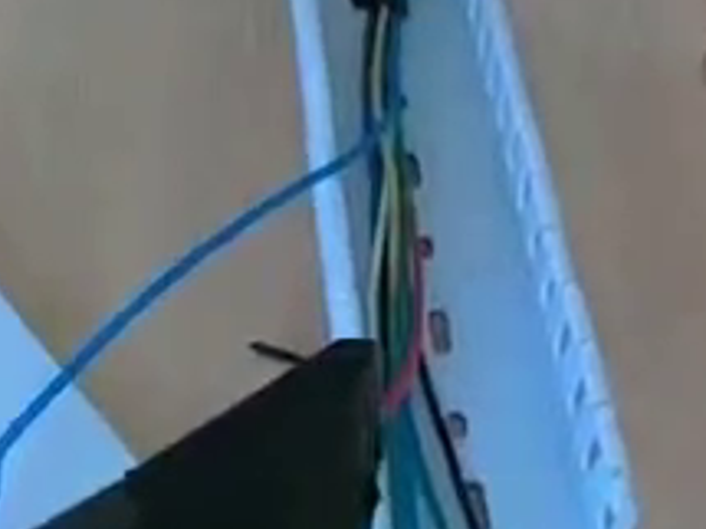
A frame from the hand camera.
From the camera's viewpoint, the closer of point column 320, row 317 and point column 592, row 8 is point column 320, row 317.
Along the camera's viewing axis, point column 605, row 123 is 0.297 meters out.
Between point column 609, row 110 and point column 484, row 340, the object deeper in the scene is point column 609, row 110.
The estimated depth of point column 307, row 133 from the camera is 0.295 meters.
The distance from the camera to point column 674, row 277 is 0.269 meters.
